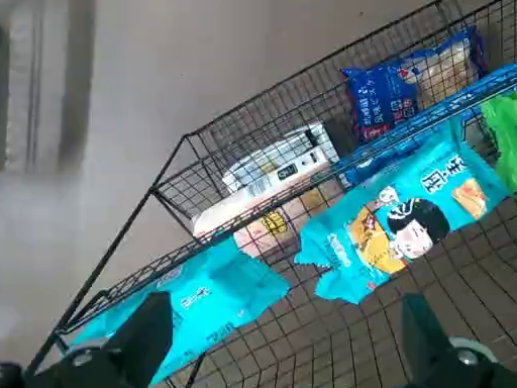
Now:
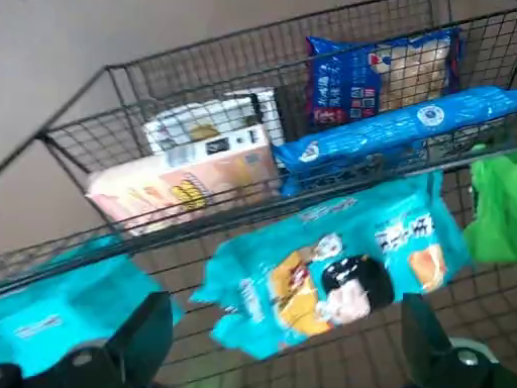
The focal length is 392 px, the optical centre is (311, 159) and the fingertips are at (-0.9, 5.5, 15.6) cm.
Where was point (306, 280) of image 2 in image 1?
[376, 225]
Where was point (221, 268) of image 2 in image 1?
[311, 232]
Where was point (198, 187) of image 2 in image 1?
[279, 212]
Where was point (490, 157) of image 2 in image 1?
[492, 100]
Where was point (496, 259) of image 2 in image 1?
out of view
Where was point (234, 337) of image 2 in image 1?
[333, 292]
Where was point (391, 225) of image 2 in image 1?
[431, 170]
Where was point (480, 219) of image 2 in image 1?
[505, 154]
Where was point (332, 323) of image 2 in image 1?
[406, 260]
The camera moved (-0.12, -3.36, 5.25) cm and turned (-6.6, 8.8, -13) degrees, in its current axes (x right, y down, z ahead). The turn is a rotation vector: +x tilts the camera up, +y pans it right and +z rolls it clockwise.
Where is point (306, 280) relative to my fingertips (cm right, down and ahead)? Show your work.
Same point in image 1: (376, 225)
Lens distortion: small
Without the rotation = (376, 225) rotated by (6.6, -8.8, 13) degrees = (304, 185)
Disparity in y = 185 - 280 = -95 px
Pixels from centre = 185 - 159 = 26 px
Depth = (focal length · move down - pixels from centre · move ahead) / disparity = (392 · (-3.36) - 26 · 5.25) / (-95) = (-1317.12 - 136.5) / (-95) = -1453.62 / (-95) = 15.3 cm
Right of the camera = (x - centre x) · depth / focal length = (306 - 311) · 15.3 / 392 = -0.2 cm
Down from the camera = (y - centre y) · depth / focal length = (280 - 159) · 15.3 / 392 = 4.7 cm
From the fingertips = (right, down, depth) - fingertips = (-0.2, 4.7, 15.3) - (-0.9, 5.5, 15.6) = (0.7, -0.8, -0.3) cm
Between the fingers? yes
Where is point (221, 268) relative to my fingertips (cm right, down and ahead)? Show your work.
Same point in image 1: (311, 232)
Lens distortion: small
Without the rotation = (311, 232) rotated by (6.6, -8.8, 13) degrees = (240, 178)
Disparity in y = 178 - 268 = -90 px
Pixels from centre = 178 - 159 = 19 px
Depth = (focal length · move down - pixels from centre · move ahead) / disparity = (392 · (-3.36) - 19 · 5.25) / (-90) = (-1317.12 - 99.75) / (-90) = -1416.87 / (-90) = 15.7 cm
Right of the camera = (x - centre x) · depth / focal length = (221 - 311) · 15.7 / 392 = -3.6 cm
Down from the camera = (y - centre y) · depth / focal length = (268 - 159) · 15.7 / 392 = 4.4 cm
From the fingertips = (right, down, depth) - fingertips = (-3.6, 4.4, 15.7) - (-0.9, 5.5, 15.6) = (-2.7, -1.1, 0.1) cm
Between the fingers? maybe
